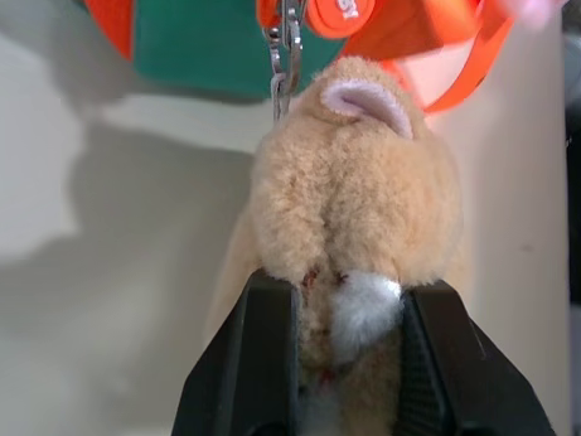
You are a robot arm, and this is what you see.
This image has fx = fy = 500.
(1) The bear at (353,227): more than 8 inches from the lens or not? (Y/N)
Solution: N.
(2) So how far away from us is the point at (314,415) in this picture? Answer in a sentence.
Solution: The camera is separated from the point at (314,415) by 3.1 inches.
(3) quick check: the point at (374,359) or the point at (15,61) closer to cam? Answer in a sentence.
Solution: Of the two, the point at (374,359) and the point at (15,61), the one nearest the camera is the point at (374,359).
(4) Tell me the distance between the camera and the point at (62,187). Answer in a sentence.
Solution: The distance from the camera to the point at (62,187) comes out to 7.0 inches.
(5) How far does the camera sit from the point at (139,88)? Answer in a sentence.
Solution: Measured from the camera, the point at (139,88) is 7.5 inches away.
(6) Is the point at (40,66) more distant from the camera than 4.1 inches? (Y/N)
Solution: Y.
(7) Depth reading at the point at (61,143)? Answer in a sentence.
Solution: The depth of the point at (61,143) is 7.1 inches.
